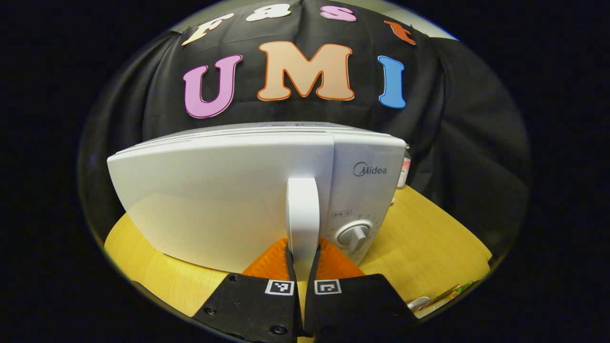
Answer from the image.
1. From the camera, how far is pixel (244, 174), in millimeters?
103
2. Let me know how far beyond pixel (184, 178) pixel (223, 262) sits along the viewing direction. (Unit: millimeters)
55
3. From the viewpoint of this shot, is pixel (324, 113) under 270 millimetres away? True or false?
False
